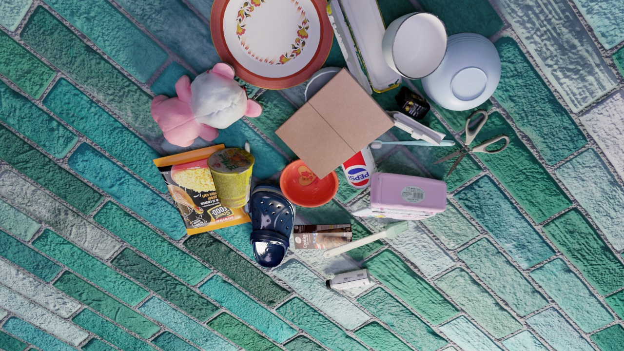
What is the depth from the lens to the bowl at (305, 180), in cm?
100.0
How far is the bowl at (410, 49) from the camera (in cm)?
80.5
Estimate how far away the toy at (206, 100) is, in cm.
89.7
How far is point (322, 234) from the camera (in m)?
1.085
